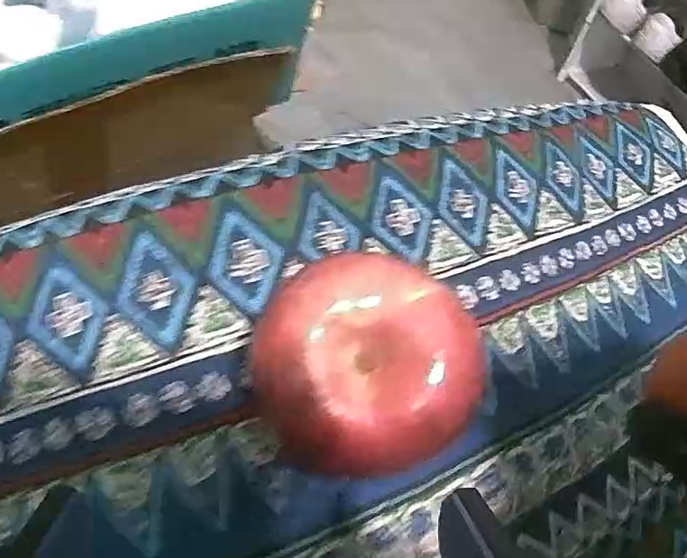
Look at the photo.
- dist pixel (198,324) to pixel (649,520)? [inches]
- That's roughly 8.5 in.
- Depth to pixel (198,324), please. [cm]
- Its depth is about 19.8 cm.
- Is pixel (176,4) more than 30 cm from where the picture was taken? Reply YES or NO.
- YES
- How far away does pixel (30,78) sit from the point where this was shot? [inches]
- Estimated at 11.6 in.
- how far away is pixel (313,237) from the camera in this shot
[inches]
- Its depth is about 8.8 in.
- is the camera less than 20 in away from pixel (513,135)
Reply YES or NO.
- YES
